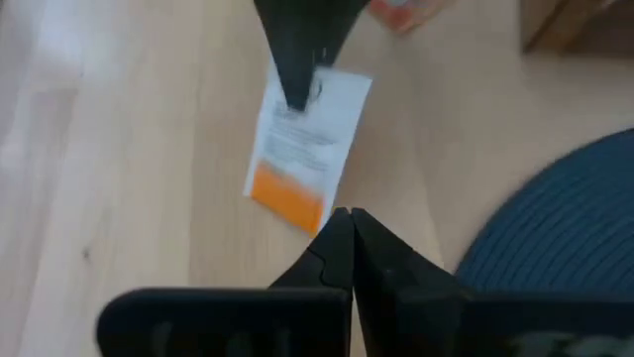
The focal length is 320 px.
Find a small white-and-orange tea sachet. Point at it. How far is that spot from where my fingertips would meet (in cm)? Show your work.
Where the fingertips would meet: at (345, 231), depth ≈ 10.9 cm
Small white-and-orange tea sachet: at (304, 138), depth ≈ 15.7 cm
Forward = object depth − fingertip depth = 15.7 − 10.9 = 4.8 cm
Right of the fingertips ≈ -1.5 cm
Down from the fingertips ≈ -3.7 cm
Distance = √(forward² + right² + down²) = √(4.8² + (-1.5)² + (-3.7)²) = 6.2 cm
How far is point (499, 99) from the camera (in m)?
0.20
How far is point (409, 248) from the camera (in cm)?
7.8
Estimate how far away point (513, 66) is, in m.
0.20
